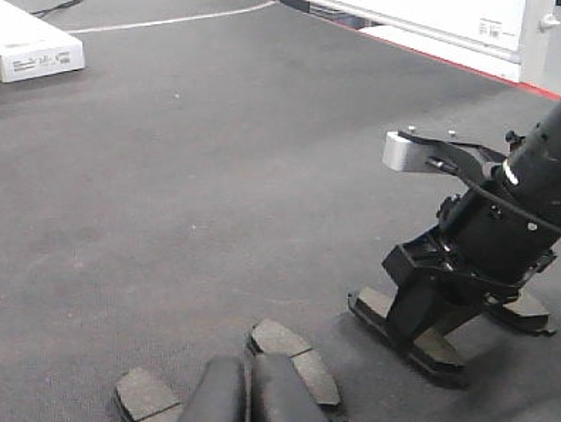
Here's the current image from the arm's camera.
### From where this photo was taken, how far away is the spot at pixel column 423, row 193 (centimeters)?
Its depth is about 76.3 cm.

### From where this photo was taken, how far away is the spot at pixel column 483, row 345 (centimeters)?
Its depth is about 53.3 cm.

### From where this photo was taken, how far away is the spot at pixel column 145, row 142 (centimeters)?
Its depth is about 89.2 cm.

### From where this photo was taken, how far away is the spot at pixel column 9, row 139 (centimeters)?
Its depth is about 89.6 cm.

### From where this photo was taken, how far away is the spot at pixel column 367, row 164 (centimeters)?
Its depth is about 83.4 cm.

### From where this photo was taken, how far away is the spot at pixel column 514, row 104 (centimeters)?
Its depth is about 101.4 cm.

